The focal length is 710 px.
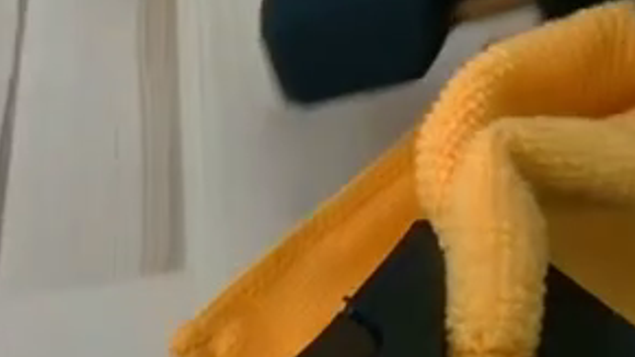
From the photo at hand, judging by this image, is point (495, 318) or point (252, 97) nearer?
point (495, 318)

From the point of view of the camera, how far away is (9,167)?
0.19 metres

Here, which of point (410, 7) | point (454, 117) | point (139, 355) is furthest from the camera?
point (139, 355)

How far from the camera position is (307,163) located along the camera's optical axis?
18.8 centimetres

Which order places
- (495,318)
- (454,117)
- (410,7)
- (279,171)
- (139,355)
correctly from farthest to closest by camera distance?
(279,171)
(139,355)
(410,7)
(454,117)
(495,318)

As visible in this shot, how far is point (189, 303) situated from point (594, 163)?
0.343 feet

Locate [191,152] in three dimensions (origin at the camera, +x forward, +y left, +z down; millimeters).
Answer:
(190, 32, -7)

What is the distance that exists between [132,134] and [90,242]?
31 mm

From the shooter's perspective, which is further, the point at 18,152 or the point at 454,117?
the point at 18,152

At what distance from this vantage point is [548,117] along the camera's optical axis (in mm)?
100

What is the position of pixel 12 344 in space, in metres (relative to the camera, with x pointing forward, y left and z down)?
(0.166, 0.067, 0.036)

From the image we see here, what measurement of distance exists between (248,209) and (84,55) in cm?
6.9

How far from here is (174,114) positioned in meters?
0.20

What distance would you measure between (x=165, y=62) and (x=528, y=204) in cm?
14.1

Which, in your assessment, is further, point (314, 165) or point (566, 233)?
point (314, 165)

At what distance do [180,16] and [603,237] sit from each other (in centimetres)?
14.8

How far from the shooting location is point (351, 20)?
139mm

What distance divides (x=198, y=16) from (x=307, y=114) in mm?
48

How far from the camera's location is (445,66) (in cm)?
20.3

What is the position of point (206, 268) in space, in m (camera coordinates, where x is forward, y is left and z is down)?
(0.174, 0.026, 0.021)

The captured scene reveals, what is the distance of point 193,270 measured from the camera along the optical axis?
174 millimetres

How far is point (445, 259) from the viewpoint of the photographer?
88 millimetres

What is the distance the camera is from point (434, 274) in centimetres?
8.5
